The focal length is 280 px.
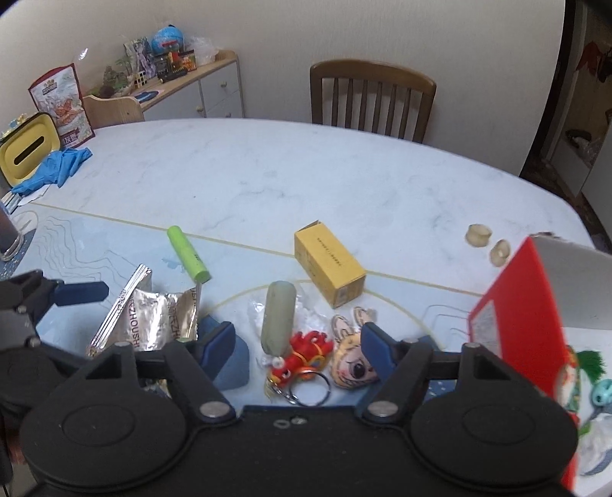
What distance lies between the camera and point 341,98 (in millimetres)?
946

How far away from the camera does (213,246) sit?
0.956ft

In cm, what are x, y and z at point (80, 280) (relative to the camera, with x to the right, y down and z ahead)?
(-25.8, 2.3, 26.3)

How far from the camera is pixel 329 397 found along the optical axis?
0.633ft

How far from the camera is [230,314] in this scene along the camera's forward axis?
0.787 ft

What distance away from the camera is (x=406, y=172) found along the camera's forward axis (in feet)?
1.233

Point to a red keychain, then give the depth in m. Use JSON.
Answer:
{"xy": [302, 359], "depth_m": 0.188}

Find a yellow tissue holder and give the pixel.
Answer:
(29, 147)

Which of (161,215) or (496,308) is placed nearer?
(496,308)

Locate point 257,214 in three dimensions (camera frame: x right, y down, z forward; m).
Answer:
(-0.048, -0.054, 0.322)

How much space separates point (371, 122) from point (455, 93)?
371 millimetres

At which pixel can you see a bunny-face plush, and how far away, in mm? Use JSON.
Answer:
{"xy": [352, 363], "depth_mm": 184}

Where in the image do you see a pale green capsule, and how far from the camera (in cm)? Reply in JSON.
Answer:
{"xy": [279, 314], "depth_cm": 18.7}

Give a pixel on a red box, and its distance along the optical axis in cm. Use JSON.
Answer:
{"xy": [516, 317], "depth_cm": 14.8}

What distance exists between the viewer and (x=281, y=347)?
183mm

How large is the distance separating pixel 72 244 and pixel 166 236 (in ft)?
0.537

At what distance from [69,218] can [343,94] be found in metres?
0.970

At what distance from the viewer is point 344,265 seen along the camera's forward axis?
23.1 cm

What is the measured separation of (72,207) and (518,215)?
2.301 ft

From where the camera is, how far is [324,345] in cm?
19.7

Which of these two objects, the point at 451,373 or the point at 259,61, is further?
the point at 259,61

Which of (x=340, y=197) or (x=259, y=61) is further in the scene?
(x=259, y=61)
